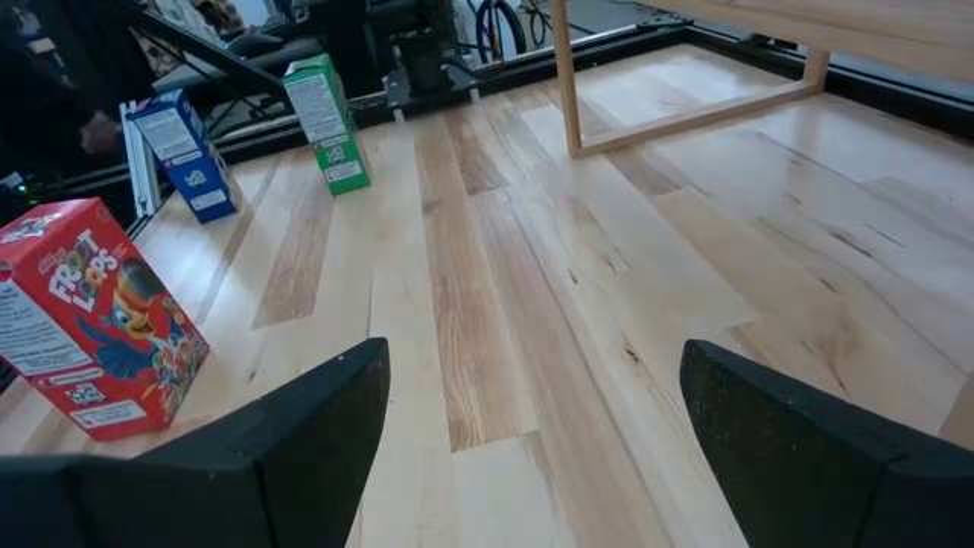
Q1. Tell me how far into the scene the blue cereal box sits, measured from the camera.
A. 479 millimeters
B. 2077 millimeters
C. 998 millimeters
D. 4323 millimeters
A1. A. 479 millimeters

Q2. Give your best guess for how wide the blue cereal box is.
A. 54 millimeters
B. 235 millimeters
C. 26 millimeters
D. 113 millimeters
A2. A. 54 millimeters

